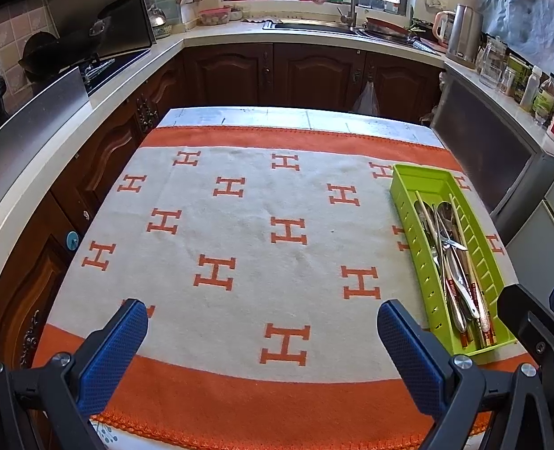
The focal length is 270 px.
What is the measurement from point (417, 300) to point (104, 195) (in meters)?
0.627

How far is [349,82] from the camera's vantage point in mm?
985

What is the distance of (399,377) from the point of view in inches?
9.40

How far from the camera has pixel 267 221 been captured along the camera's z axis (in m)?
0.373

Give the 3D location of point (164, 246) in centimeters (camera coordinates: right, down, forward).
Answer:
(-14.8, 2.9, 33.9)

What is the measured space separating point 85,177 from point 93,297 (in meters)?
0.296

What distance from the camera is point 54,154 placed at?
1.070 ft

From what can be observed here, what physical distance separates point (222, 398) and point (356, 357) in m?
0.143

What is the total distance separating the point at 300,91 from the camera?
3.371 feet

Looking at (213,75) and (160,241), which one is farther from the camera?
(213,75)

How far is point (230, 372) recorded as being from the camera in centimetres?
24.3

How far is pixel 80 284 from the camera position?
0.955ft

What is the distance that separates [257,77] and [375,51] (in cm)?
49.0

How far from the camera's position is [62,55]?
1.554ft

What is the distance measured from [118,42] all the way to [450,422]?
1191 mm

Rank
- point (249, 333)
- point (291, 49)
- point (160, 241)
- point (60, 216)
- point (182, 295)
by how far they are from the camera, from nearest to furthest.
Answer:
point (249, 333) < point (182, 295) < point (160, 241) < point (60, 216) < point (291, 49)

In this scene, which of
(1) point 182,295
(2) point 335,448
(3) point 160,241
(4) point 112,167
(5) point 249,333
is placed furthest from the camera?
(4) point 112,167

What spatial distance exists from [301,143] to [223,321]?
35.6cm

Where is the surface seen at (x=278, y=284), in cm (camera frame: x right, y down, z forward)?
(0.2, 6.9, 31.2)

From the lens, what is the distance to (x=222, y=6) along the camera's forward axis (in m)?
1.098

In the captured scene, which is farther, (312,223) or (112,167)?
(112,167)

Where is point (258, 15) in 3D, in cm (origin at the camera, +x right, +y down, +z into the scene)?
(-8.3, -114.8, 117.8)
